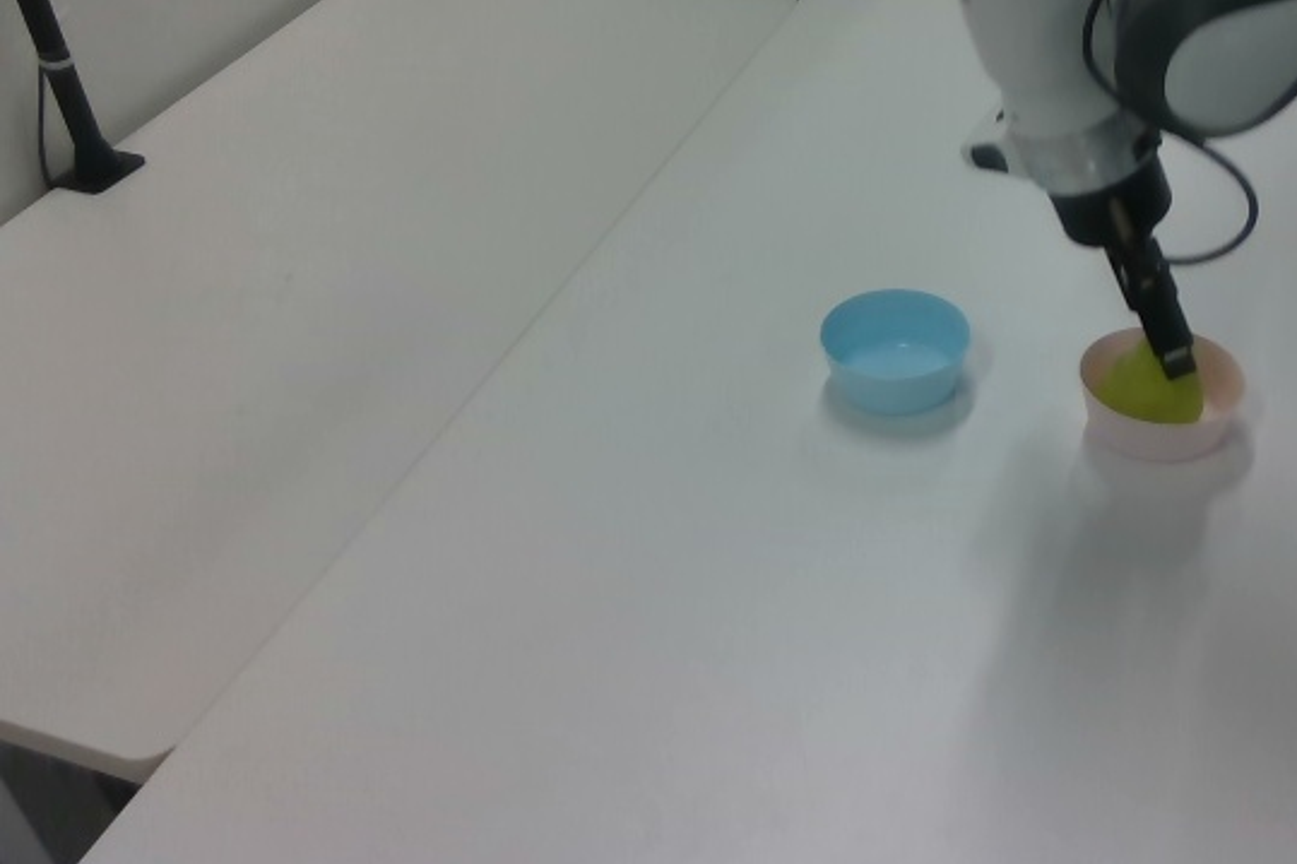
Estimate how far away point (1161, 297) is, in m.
0.940
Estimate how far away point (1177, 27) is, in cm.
76.1
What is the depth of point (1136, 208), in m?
0.937
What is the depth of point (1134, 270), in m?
0.965
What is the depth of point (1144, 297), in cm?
94.0
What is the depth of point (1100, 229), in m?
0.948
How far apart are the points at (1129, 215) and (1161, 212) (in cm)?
2.5
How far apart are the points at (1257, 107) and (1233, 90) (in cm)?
2.1
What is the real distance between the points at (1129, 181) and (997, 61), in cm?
12.4
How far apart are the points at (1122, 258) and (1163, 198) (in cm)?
4.7
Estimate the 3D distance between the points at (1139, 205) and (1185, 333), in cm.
9.0
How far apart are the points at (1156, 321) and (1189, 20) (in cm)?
24.8
